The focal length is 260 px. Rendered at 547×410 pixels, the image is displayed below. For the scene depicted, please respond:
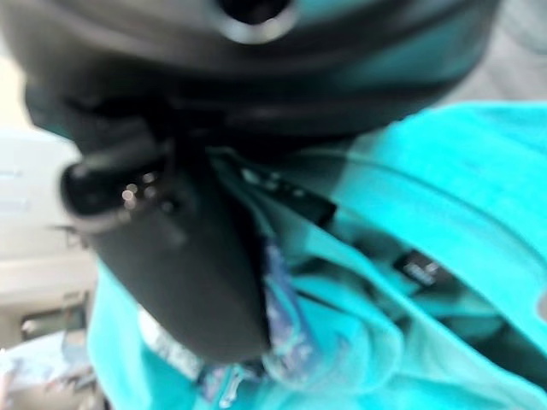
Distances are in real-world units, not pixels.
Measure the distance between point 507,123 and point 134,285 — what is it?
0.424ft

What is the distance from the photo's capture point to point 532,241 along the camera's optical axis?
0.260ft

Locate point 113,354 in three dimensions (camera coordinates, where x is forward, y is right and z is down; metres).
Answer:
(0.109, -0.067, 0.059)

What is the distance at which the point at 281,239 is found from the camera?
3.33 inches

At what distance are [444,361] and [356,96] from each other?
0.096m

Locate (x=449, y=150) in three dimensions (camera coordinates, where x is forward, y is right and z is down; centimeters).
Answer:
(8.8, 6.0, -2.1)

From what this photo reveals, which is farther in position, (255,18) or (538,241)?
(538,241)

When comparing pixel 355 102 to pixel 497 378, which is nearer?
pixel 355 102

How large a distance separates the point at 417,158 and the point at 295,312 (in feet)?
0.210

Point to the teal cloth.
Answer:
(410, 257)

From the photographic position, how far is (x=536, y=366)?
0.299ft

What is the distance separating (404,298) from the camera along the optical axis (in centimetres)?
8.6

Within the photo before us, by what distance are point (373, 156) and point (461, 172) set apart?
0.030 m

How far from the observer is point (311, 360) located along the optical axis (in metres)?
0.081

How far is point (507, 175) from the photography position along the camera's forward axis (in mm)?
85

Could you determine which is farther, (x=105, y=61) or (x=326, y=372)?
(x=326, y=372)

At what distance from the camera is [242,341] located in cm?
7.6

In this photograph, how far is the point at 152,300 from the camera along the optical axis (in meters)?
0.067
